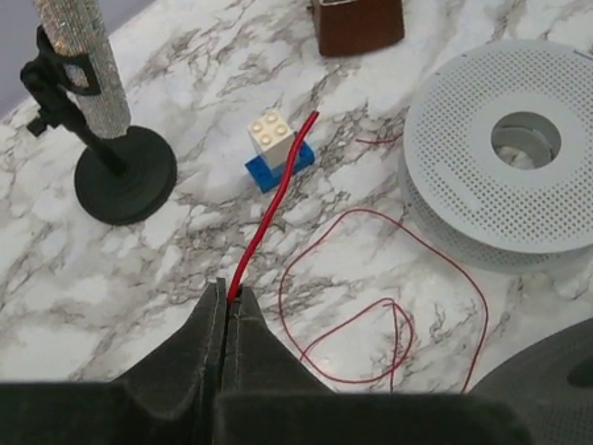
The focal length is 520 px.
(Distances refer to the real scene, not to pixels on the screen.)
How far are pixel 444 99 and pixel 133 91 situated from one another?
1.143ft

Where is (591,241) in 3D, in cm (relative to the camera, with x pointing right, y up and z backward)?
(22.6, -1.5, -41.4)

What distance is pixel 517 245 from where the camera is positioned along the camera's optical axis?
0.42 m

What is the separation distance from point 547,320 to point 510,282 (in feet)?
0.14

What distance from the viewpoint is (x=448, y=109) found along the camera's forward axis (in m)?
0.47

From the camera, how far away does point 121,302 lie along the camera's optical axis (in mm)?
508

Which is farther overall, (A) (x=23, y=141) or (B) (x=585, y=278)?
(A) (x=23, y=141)

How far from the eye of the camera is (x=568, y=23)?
1.832ft

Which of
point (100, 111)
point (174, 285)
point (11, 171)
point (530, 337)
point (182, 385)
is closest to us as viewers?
point (182, 385)

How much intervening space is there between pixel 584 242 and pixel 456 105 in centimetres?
15.3

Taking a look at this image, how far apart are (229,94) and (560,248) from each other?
36.3 cm

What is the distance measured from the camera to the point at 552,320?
460mm

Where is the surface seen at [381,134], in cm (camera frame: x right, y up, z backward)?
(8.6, 8.9, -53.9)

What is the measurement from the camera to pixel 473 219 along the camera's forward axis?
1.410ft

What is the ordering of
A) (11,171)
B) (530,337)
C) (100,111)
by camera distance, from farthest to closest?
(11,171), (530,337), (100,111)

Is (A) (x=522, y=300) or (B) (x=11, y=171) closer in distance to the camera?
(A) (x=522, y=300)

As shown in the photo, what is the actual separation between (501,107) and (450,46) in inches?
5.37

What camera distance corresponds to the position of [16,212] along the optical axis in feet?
1.83

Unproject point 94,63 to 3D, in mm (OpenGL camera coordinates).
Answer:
(-144, 113, -359)

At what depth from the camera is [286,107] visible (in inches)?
22.18

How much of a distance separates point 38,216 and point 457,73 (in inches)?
17.94

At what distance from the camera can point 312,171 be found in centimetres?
53.4

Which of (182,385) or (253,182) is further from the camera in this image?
(253,182)
